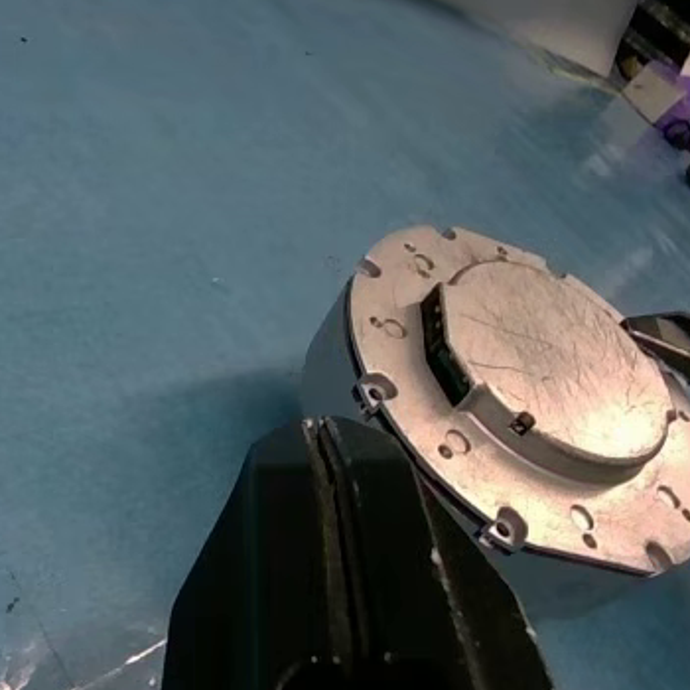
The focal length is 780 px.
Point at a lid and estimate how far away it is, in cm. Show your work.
Position in the image: (531, 385)
Edges: (377, 243), (679, 565)
Span in the image = √((679 - 377)² + (565 - 243)²) = 441 px
True span ≈ 8.8 cm
Depth = focal length × true span / span in the image = 780 × 8.8 / 441 = 15.6 cm
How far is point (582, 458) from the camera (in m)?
0.142
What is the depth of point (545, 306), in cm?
17.0
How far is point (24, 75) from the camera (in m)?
0.264
